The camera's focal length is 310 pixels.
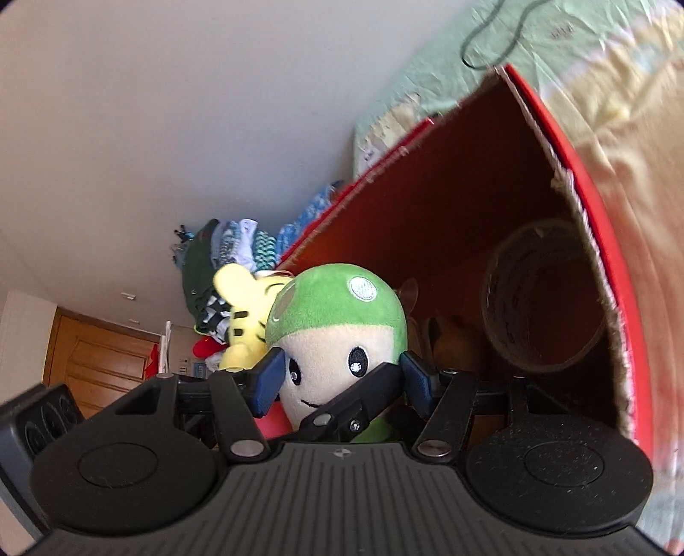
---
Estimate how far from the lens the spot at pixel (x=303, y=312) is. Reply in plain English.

13.7 cm or so.

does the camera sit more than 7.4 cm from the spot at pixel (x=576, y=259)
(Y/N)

Y.

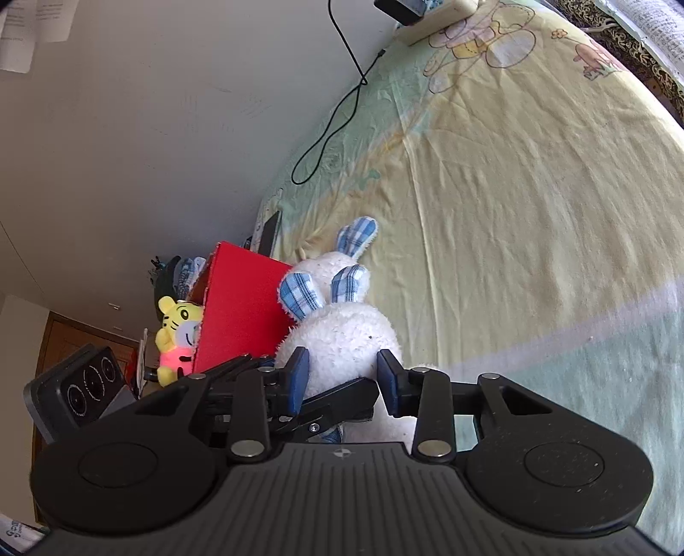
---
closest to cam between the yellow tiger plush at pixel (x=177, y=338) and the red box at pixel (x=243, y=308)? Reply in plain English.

The red box is nearer.

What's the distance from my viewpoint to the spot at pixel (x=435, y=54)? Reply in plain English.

Roughly 33.8 cm.

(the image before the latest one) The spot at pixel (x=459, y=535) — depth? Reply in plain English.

It's about 3.5 cm away.

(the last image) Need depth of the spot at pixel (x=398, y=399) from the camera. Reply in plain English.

The depth is 9.6 cm.

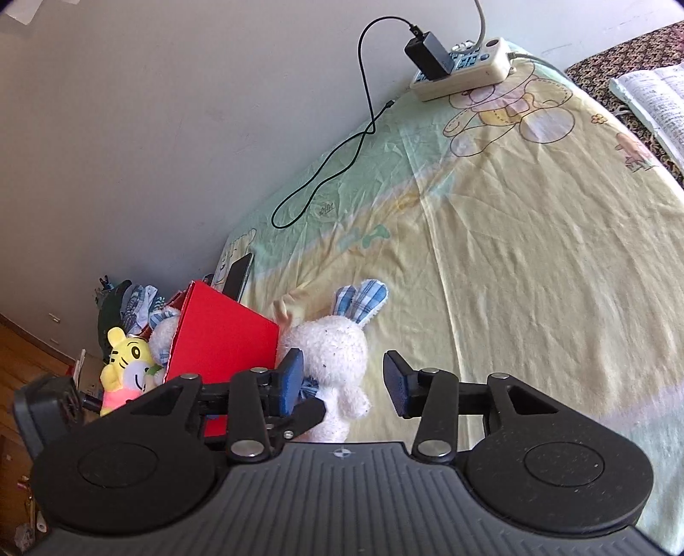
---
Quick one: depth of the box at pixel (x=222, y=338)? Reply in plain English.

Its depth is about 33.2 cm.

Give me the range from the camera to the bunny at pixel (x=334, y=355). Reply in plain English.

It's roughly 23.6 cm from the lens.

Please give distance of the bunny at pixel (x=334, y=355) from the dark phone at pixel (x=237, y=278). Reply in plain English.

About 38.1 cm apart.

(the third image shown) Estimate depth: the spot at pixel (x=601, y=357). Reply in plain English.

I'd say 14.4 cm.

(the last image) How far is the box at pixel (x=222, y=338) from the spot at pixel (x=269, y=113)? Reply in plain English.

About 43.9 cm, straight-line.

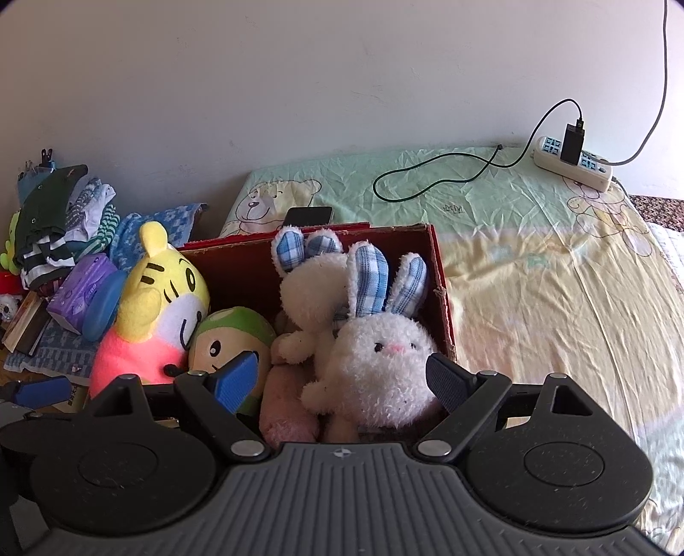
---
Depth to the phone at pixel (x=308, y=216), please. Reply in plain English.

Roughly 47.8 cm.

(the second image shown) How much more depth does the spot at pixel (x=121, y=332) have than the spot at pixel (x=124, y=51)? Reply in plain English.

174.5 cm more distance.

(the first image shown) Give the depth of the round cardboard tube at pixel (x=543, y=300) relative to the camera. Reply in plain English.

It's roughly 19.4 cm from the lens.

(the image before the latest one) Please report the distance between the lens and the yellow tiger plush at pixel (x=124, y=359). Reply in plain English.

That's 39.2 cm.

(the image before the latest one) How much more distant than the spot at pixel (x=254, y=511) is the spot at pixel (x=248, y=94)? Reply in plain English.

The gap is 47.2 cm.

